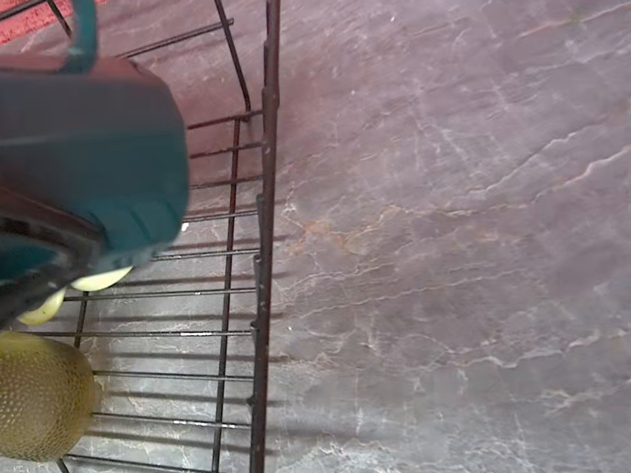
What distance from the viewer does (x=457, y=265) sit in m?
0.283

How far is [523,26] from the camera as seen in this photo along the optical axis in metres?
0.345

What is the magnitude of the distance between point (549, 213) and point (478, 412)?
11.0 centimetres

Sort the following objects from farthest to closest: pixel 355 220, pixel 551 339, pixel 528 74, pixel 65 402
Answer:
1. pixel 528 74
2. pixel 355 220
3. pixel 551 339
4. pixel 65 402

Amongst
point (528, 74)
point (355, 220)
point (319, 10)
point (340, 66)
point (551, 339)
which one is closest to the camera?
point (551, 339)

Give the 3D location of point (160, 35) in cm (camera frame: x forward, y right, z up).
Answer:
(42.3, -15.0, 18.2)

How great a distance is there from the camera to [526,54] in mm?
336

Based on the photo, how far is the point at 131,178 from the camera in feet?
0.520

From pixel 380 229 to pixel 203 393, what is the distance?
147mm

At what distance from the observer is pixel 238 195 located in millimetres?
329

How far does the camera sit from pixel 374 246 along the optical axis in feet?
0.971

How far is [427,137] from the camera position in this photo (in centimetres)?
32.2

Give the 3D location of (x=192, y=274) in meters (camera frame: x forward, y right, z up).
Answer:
(0.306, -0.087, -0.025)

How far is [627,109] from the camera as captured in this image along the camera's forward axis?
0.308 meters

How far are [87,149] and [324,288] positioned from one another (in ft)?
0.584

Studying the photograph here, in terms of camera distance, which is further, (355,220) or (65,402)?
(355,220)

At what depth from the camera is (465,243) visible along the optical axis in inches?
11.35

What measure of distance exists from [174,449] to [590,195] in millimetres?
268

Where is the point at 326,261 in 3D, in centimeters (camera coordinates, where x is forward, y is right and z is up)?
(29.6, 0.4, -1.5)

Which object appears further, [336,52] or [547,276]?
[336,52]

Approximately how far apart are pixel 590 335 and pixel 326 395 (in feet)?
0.420

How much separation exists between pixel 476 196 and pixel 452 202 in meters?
0.012

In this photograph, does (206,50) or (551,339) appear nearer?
(551,339)
